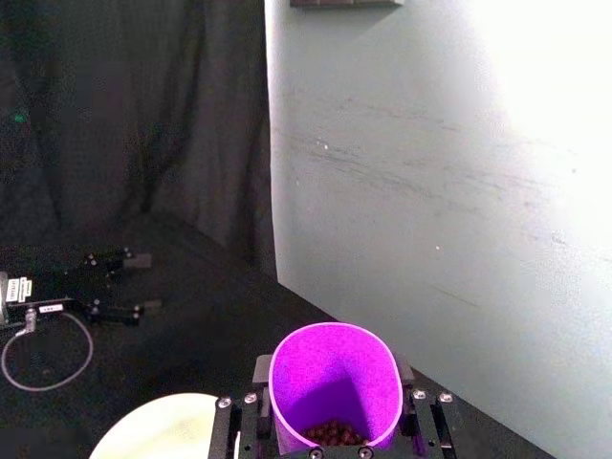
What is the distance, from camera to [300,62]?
0.878 m

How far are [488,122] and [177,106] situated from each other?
65.1 cm

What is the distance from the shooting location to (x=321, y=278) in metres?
1.031

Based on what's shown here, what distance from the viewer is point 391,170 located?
783 mm

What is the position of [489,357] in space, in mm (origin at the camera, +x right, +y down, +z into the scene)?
(365, 253, 743)

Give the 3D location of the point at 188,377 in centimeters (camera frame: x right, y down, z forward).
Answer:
(-15.1, 19.1, 48.5)

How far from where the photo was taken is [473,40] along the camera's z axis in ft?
2.003

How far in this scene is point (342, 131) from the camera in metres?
0.845

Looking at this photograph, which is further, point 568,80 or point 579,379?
point 579,379

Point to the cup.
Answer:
[334,378]

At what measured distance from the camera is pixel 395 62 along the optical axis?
0.716m

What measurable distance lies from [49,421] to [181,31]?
736 millimetres

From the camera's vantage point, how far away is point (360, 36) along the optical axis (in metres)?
0.753

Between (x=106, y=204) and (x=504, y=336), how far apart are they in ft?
2.893

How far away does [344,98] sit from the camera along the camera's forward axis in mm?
818

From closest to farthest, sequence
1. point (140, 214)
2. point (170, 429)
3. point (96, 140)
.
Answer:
point (170, 429)
point (96, 140)
point (140, 214)

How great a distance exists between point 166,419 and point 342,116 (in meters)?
0.682

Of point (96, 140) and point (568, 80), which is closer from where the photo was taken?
point (568, 80)
